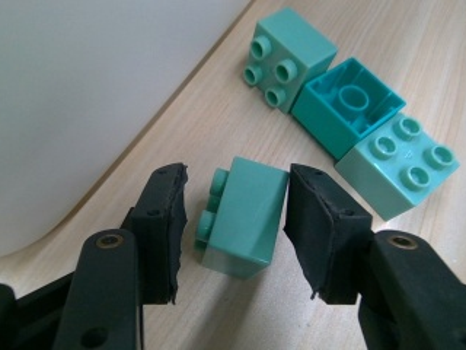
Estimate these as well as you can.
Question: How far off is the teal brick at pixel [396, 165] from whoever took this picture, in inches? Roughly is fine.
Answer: 5 in

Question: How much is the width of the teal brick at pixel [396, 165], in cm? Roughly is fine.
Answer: 4 cm

